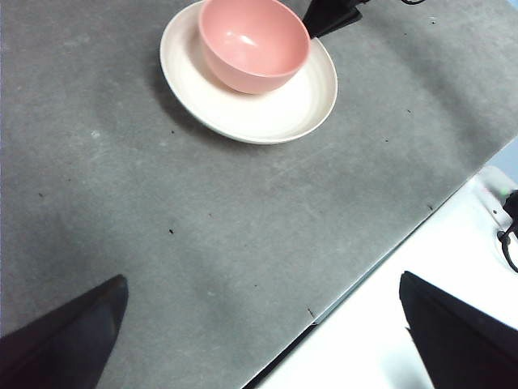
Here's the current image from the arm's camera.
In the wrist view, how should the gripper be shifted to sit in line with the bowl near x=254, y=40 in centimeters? 1.5 centimeters to the left, then 9.1 centimeters up
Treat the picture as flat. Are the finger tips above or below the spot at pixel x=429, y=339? above
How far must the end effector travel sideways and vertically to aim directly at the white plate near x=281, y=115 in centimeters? 1.9 centimeters to the right, then 0.3 centimeters up
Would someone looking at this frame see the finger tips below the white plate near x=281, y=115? yes
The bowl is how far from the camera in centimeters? ~47.0 centimeters
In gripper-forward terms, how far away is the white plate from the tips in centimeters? ~36.4 centimeters
